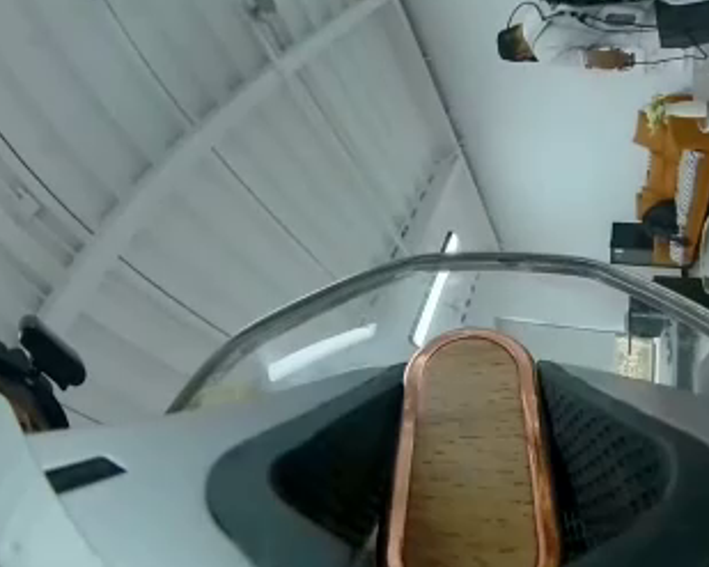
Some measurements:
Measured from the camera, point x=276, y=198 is 225.5 cm away.
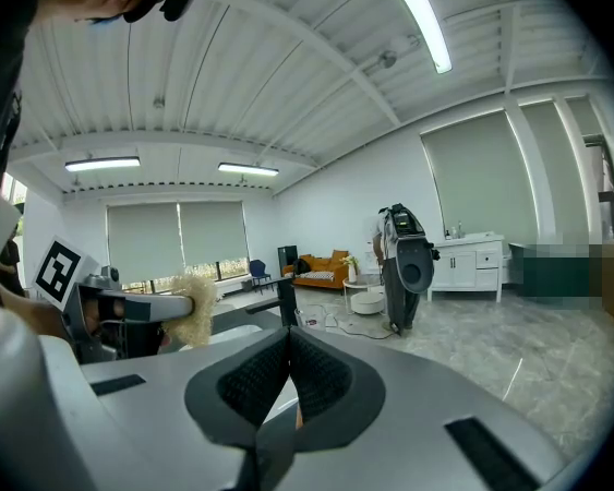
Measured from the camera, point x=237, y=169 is 263.2 cm away.
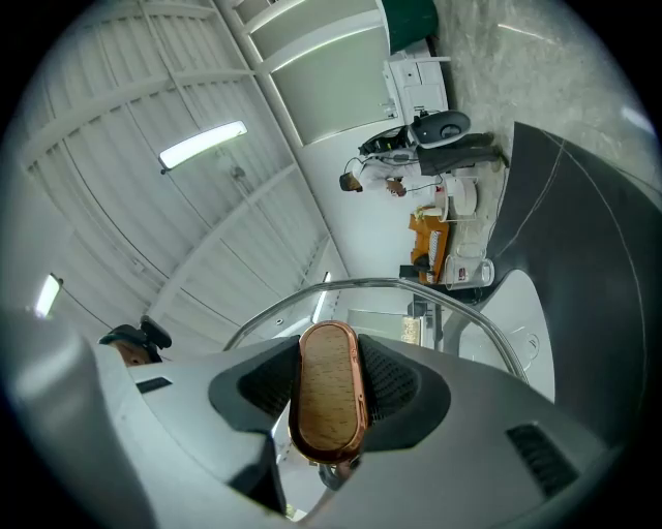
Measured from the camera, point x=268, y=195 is 237.1 cm away.
